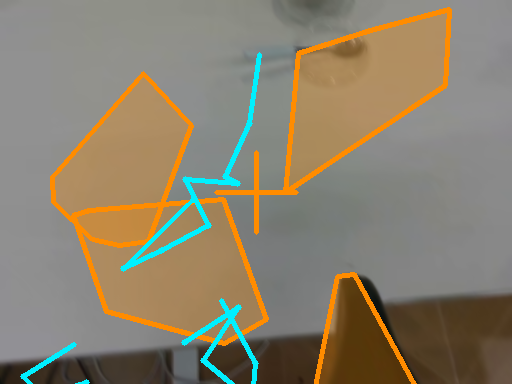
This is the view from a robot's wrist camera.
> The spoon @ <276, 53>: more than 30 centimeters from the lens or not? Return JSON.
{"estimate": true}
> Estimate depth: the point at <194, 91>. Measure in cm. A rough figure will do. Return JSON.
{"estimate_cm": 57}
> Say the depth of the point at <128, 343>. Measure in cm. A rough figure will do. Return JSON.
{"estimate_cm": 45}
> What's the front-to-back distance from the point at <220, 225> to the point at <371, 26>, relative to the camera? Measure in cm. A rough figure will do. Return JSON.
{"estimate_cm": 10}
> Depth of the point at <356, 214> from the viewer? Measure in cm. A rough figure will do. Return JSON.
{"estimate_cm": 49}
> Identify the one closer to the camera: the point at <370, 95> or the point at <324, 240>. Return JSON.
{"estimate": "point at <324, 240>"}
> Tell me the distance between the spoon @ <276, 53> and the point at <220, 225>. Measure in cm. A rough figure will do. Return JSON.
{"estimate_cm": 22}
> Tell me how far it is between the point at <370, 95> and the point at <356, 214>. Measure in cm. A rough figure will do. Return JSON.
{"estimate_cm": 15}
